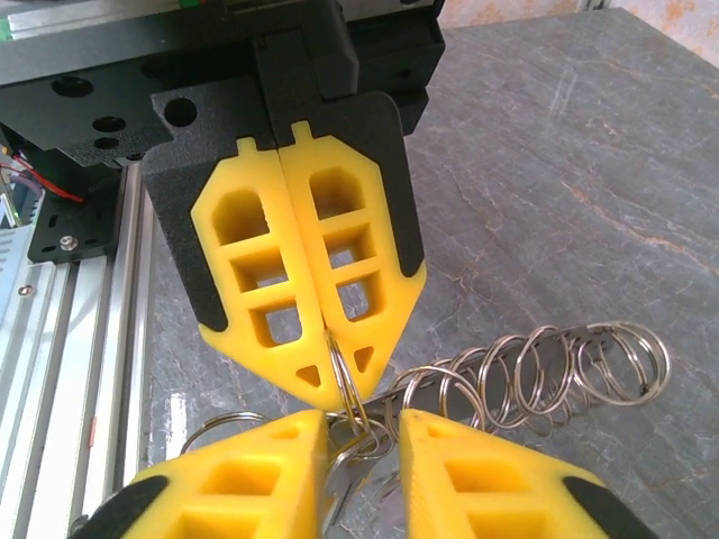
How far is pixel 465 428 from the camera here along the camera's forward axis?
0.080 metres

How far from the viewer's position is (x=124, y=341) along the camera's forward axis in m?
0.326

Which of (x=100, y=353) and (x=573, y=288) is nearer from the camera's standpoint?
(x=100, y=353)

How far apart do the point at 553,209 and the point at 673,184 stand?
5.20 inches

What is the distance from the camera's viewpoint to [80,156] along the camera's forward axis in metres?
0.106

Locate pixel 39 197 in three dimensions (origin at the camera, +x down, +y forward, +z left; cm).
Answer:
(-6.7, 42.3, 31.5)

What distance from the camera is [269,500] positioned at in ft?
0.194

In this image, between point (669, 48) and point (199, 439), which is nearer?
point (199, 439)

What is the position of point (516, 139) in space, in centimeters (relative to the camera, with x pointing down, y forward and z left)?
(-13.7, 47.6, -16.6)

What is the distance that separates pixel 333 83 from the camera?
8.9 centimetres

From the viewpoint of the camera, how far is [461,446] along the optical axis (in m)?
0.073

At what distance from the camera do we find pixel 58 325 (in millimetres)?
336

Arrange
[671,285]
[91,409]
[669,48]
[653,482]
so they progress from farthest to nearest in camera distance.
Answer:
[669,48], [671,285], [91,409], [653,482]

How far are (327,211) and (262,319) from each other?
0.099 feet

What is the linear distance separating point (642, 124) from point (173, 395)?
547mm

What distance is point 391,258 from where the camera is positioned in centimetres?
9.8

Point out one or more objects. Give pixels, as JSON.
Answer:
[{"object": "whitish-silver key", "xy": [346, 477]}, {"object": "keyring", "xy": [528, 364]}]

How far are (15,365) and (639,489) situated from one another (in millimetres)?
423
